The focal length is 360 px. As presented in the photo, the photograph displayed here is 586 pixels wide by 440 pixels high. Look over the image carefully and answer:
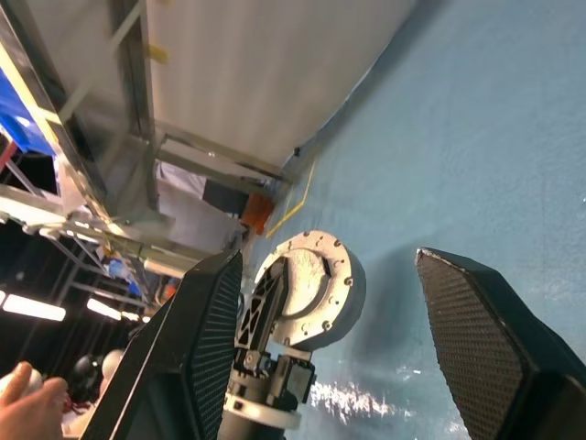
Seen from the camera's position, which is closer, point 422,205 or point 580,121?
point 580,121

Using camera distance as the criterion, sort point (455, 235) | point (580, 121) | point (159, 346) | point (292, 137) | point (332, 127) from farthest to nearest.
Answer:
point (292, 137), point (332, 127), point (455, 235), point (580, 121), point (159, 346)

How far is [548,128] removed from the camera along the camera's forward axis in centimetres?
21.7

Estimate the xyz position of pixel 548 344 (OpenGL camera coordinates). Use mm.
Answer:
(45, -22, -62)

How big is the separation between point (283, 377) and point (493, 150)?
0.716 ft

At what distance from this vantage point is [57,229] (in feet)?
2.85

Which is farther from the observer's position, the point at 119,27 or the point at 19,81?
the point at 119,27

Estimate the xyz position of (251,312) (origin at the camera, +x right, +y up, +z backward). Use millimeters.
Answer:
(-28, -70, -275)

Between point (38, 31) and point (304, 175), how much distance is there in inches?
20.90

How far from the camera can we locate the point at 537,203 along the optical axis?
0.664ft

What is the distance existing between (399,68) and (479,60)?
184 mm

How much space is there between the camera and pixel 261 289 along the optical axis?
0.28 m

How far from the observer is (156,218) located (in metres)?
0.96

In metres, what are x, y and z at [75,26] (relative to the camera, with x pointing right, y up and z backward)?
(-0.252, 0.230, -0.421)

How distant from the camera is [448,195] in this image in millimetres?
281

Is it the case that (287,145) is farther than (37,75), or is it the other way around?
(287,145)

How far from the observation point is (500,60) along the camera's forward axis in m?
0.28

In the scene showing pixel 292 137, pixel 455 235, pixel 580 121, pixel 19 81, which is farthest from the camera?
pixel 292 137

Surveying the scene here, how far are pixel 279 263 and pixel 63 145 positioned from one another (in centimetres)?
41.3

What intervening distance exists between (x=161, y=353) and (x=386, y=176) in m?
0.37

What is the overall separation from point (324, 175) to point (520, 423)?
0.60m

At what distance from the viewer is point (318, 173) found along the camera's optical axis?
70.2cm

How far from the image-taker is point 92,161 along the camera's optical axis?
0.64 m
